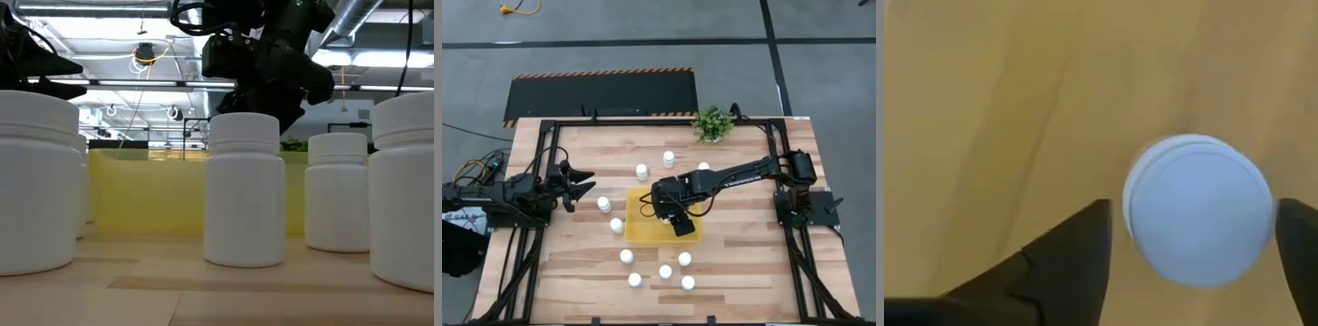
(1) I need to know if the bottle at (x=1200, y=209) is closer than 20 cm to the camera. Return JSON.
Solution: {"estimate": true}
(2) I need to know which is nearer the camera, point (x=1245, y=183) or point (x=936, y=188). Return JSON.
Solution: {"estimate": "point (x=1245, y=183)"}
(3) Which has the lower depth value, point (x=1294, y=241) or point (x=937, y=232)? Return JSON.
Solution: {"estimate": "point (x=1294, y=241)"}
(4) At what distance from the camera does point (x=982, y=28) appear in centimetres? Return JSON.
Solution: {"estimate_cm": 18}
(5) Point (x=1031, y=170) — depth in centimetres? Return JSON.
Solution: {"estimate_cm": 18}
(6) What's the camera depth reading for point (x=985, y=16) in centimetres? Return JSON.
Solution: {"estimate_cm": 17}
